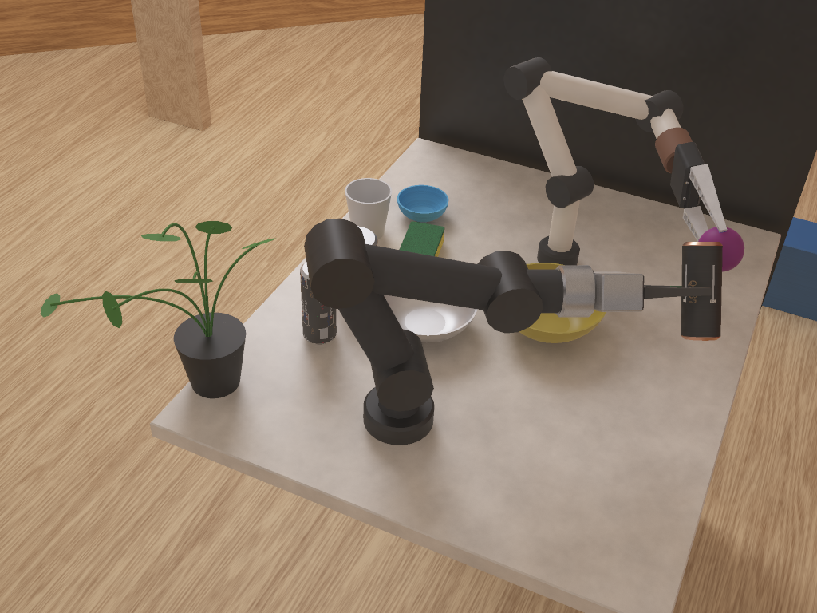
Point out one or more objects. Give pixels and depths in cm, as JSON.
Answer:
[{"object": "cup", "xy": [369, 211], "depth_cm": 166.8}, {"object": "bowl", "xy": [422, 203], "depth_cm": 180.8}]

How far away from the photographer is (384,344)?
4.087ft

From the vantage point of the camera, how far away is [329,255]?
1137 mm

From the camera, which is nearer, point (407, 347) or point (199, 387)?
point (407, 347)

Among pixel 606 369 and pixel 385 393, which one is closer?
pixel 385 393

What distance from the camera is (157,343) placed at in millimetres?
2753

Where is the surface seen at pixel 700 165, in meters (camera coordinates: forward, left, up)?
(1.430, -0.436, 0.210)

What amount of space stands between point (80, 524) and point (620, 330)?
4.601 ft

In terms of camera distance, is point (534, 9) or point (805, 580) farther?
point (805, 580)

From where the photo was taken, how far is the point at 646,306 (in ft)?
5.27

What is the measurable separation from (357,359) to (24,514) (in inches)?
48.14

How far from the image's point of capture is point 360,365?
1.47m

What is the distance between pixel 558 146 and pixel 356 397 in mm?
531

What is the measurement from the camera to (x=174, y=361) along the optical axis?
8.849ft

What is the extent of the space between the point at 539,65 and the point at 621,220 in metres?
0.39

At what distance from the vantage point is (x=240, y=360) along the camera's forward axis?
1386 mm

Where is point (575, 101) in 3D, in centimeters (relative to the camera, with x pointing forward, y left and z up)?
(157.3, -27.4, 33.6)

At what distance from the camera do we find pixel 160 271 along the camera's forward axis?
118.46 inches
